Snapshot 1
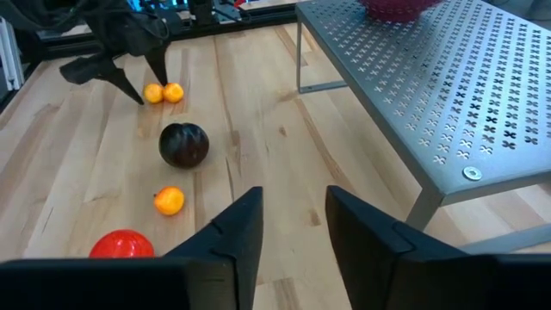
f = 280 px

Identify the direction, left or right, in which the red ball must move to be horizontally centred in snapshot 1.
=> right
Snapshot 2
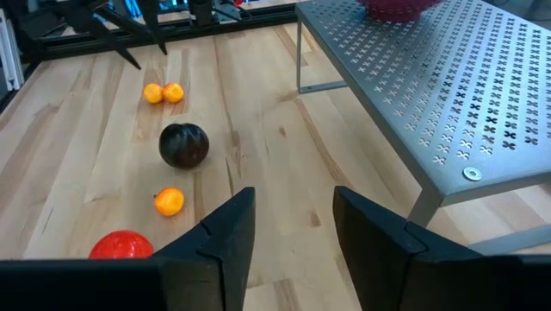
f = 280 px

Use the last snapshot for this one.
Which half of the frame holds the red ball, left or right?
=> left
